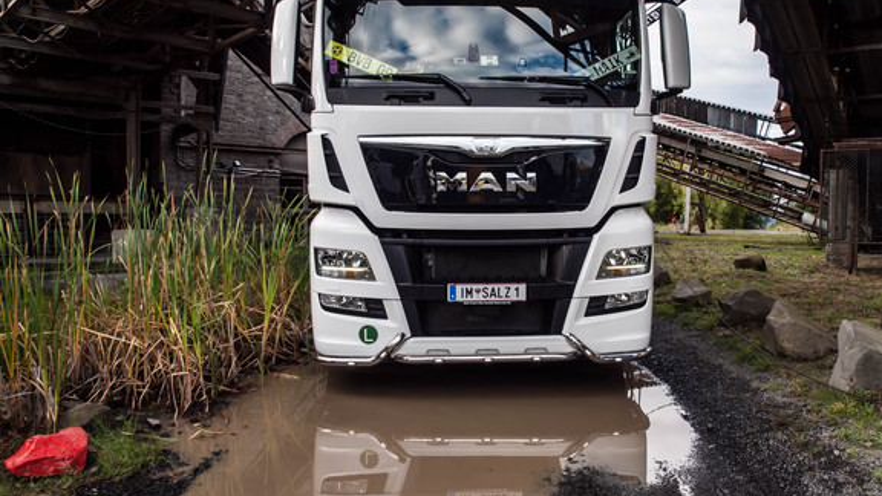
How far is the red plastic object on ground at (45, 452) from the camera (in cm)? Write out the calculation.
Edges: (3, 462), (87, 449)
Actual size ≈ 39.4 cm
Size in the image = √((87 − 3)² + (462 − 449)²) = 85 px
Focal length ≈ 660 px
Distance = focal length × actual size / size in the image = 660 × 39.4 / 85 = 305.9 cm
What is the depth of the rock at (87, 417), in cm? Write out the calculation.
Edges: (60, 428), (101, 403)
Actual size ≈ 25.8 cm
Size in the image = √((101 − 60)² + (428 − 403)²) = 48 px
Distance = focal length × actual size / size in the image = 660 × 25.8 / 48 = 354.8 cm
